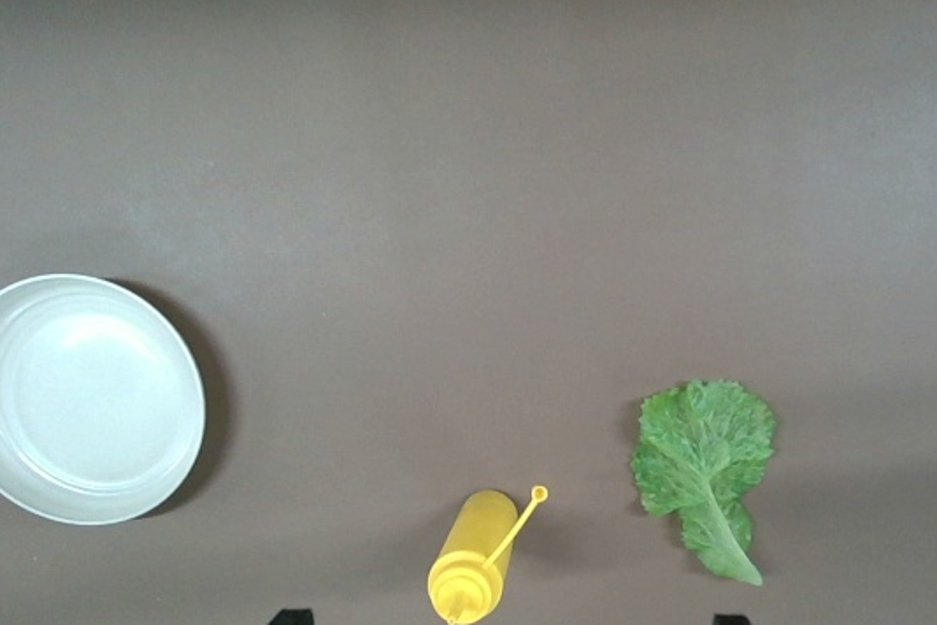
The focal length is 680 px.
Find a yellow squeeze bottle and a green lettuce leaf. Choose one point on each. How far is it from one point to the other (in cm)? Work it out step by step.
Yellow squeeze bottle: pixel (467, 573), depth ≈ 41.8 cm
Green lettuce leaf: pixel (702, 452), depth ≈ 53.9 cm
Difference in the image plane ≈ 18.0 cm
Depth difference = 53.9 − 41.8 = 12.1 cm
Distance = √(difference in the image plane² + depth difference²) = √(18.0² + 12.1²) = 21.7 cm
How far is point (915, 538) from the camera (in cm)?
56.9
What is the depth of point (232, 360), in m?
0.546
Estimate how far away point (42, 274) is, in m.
0.535
